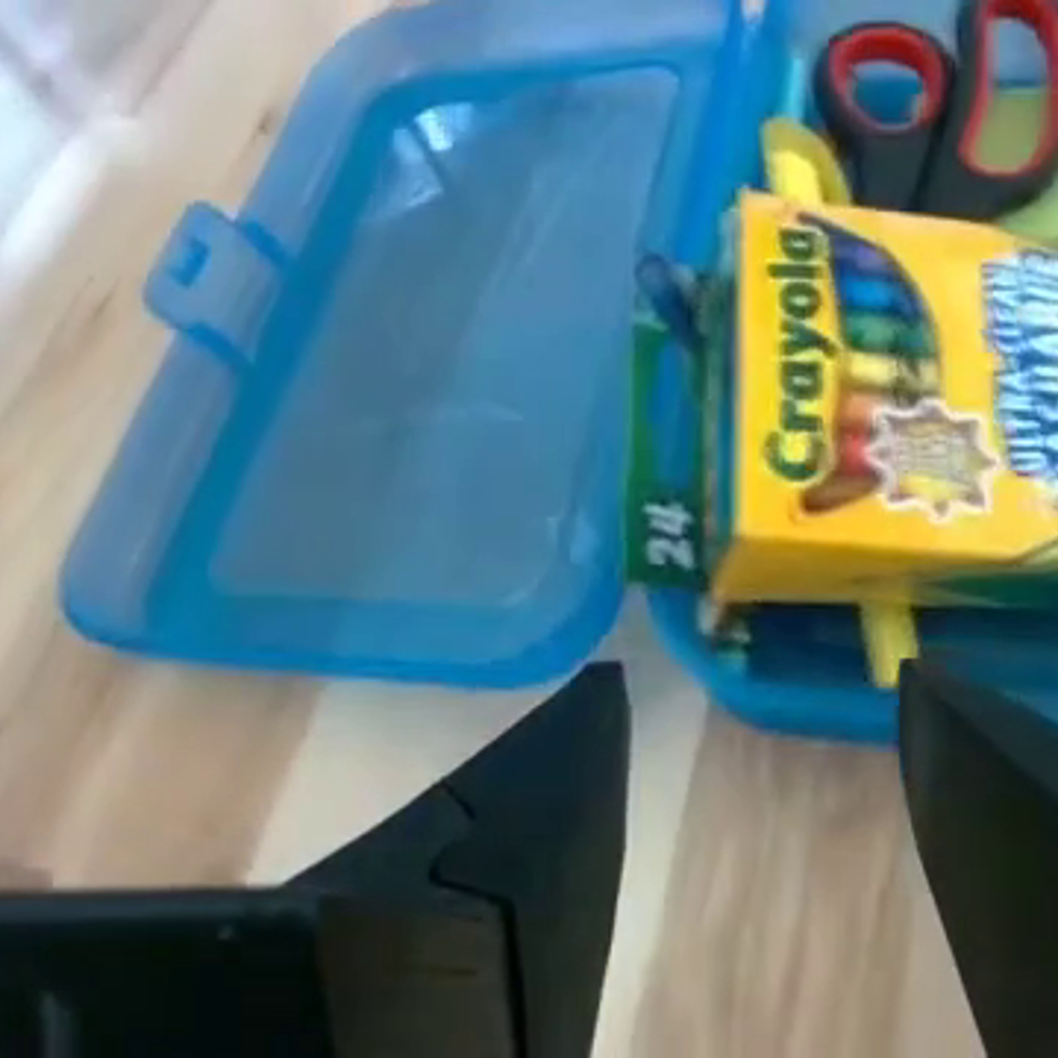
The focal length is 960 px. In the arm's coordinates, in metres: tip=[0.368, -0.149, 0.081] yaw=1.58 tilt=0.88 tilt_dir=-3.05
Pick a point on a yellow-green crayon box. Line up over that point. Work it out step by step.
Yellow-green crayon box: pixel (988, 442)
Where the gripper would land: (774, 864)
Error right in the picture ≈ 0.042 m
Error up in the picture ≈ 0.062 m
Picture right, in the arm's axes = (cos(yaw), sin(yaw)) = (cos(1.58), sin(1.58)) = (-0.009, 1.000)
Picture up, in the arm's axes = (-sin(yaw), cos(yaw)) = (-1.000, -0.009)
Move = error right · picture right + error up · picture up = 0.042 · (-0.009, 1.000) + 0.062 · (-1.000, -0.009) = (-0.062, 0.041) m
New position = tip + move = (0.368, -0.149) + (-0.062, 0.041) = (0.306, -0.108) m
Distance to move = √((-0.062)² + 0.041²) = 0.074 m
Lined up to begin with (within 0.02 m)? 0.074 ≥ 0.02, so no
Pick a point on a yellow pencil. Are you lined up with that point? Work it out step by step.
Yellow pencil: pixel (886, 636)
Where the gripper would land: (774, 864)
Error right in the picture ≈ 0.023 m
Error up in the picture ≈ 0.036 m
Picture right, in the arm's axes = (cos(yaw), sin(yaw)) = (cos(1.58), sin(1.58)) = (-0.009, 1.000)
Picture up, in the arm's axes = (-sin(yaw), cos(yaw)) = (-1.000, -0.009)
Move = error right · picture right + error up · picture up = 0.023 · (-0.009, 1.000) + 0.036 · (-1.000, -0.009) = (-0.036, 0.023) m
New position = tip + move = (0.368, -0.149) + (-0.036, 0.023) = (0.332, -0.126) m
Distance to move = √((-0.036)² + 0.023²) = 0.043 m
Lined up (within 0.02 m)? 0.043 ≥ 0.02, so no
